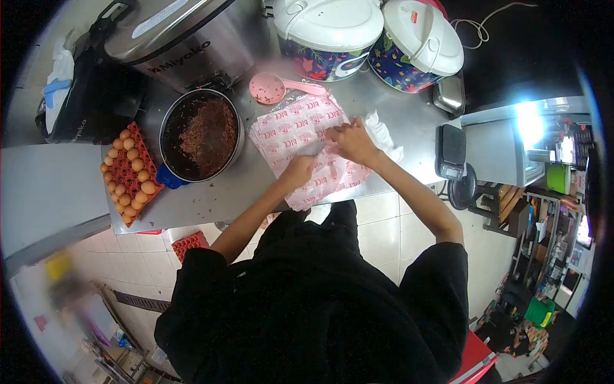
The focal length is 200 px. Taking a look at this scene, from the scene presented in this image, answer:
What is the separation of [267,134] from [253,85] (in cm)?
15.0

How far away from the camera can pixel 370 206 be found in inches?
57.49

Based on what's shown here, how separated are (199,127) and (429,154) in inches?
28.74

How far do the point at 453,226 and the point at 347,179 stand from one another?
31.7 centimetres

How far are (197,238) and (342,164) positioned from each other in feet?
3.971

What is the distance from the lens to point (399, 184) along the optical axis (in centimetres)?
35.5

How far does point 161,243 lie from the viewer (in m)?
1.375

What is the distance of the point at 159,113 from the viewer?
501 millimetres

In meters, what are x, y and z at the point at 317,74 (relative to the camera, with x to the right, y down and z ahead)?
(0.046, -0.310, 0.448)

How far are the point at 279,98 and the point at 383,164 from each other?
1.105 ft

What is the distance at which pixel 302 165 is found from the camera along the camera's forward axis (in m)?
0.443

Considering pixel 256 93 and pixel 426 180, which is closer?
pixel 256 93

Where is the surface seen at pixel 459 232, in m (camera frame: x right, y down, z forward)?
(0.292, 0.072, 0.269)

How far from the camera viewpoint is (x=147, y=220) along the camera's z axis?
567mm

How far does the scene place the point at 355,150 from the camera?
1.263 ft

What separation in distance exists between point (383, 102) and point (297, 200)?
399mm

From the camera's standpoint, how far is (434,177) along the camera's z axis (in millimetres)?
551

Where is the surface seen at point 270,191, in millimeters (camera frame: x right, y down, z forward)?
(-62, -5, 426)

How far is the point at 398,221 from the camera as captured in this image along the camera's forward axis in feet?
4.566
